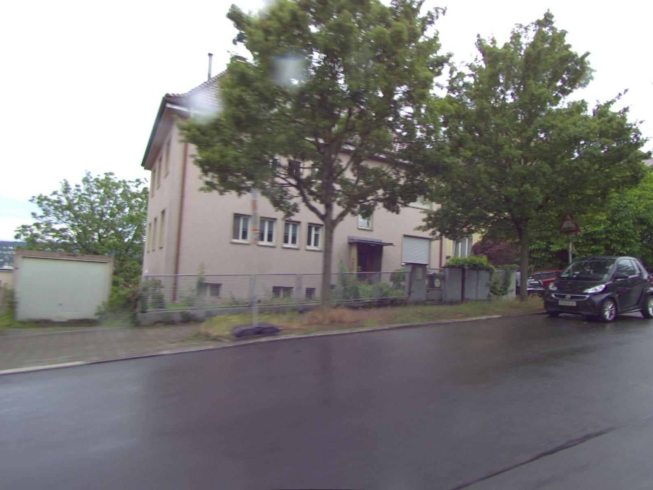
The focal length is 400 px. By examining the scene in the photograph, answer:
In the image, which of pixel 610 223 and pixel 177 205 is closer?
pixel 177 205

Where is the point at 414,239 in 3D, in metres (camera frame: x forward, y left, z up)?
(21.55, -4.70, 0.30)

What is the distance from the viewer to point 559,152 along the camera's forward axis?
41.5 ft

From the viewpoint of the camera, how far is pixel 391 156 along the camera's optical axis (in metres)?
10.9

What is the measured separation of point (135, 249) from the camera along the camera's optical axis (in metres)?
35.1

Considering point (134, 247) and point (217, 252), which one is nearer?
point (217, 252)

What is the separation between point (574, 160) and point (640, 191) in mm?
12874

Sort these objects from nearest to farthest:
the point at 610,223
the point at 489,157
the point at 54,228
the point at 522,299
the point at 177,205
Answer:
1. the point at 489,157
2. the point at 522,299
3. the point at 177,205
4. the point at 610,223
5. the point at 54,228

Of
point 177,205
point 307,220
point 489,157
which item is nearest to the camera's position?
point 489,157

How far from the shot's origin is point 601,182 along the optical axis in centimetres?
1231

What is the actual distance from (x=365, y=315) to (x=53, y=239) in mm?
33414

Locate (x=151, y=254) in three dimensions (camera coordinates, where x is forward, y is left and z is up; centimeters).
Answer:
(1917, 843, -42)

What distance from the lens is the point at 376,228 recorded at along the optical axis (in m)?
20.2

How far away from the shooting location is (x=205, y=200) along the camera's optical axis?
16112 mm

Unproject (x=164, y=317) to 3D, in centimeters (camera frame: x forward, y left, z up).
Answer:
(1037, 423, -183)

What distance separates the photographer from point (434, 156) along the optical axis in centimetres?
982

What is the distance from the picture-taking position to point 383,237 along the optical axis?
2036cm

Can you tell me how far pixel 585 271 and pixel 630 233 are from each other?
13345mm

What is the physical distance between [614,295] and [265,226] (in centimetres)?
1245

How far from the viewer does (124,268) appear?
32.7m

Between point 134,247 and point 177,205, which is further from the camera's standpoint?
point 134,247

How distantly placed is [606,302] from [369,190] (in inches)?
247

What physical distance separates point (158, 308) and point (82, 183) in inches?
1072
